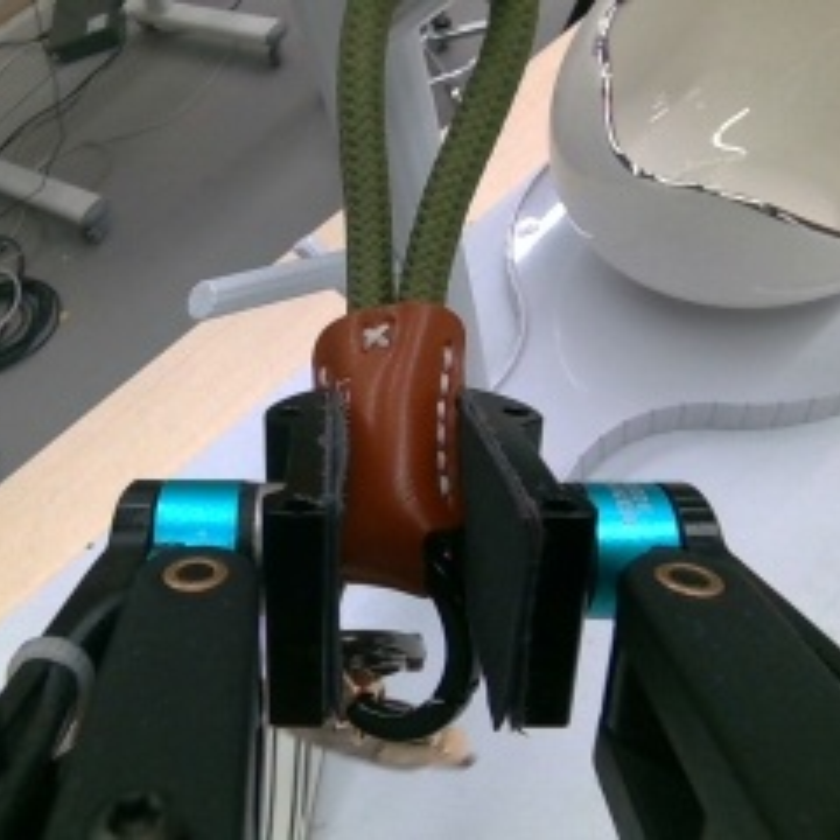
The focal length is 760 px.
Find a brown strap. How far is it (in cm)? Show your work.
Position in the image: (390, 348)
Edges: (390, 306), (390, 586)
Size in the image = 586 − 306 = 280 px
Real size ≈ 3.4 cm
Depth = focal length × real size ÷ size in the image = 760 × 3.4 ÷ 280 = 9.2 cm
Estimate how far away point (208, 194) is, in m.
1.486
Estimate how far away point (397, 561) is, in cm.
8.7
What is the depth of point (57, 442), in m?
0.381
